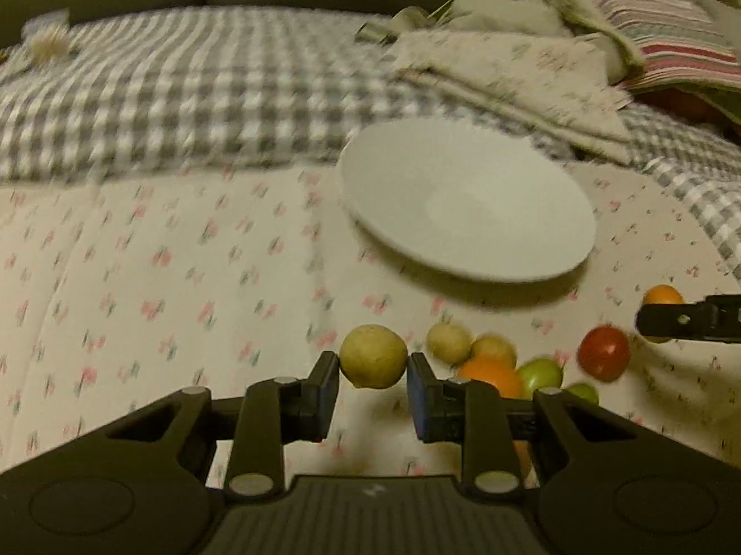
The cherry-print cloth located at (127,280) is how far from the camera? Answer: roughly 25.8 centimeters
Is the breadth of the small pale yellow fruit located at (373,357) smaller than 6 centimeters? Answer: yes
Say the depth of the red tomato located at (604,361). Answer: roughly 23.3 centimeters
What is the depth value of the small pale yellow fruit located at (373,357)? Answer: roughly 14.5 centimeters
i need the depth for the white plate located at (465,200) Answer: roughly 35.8 centimeters
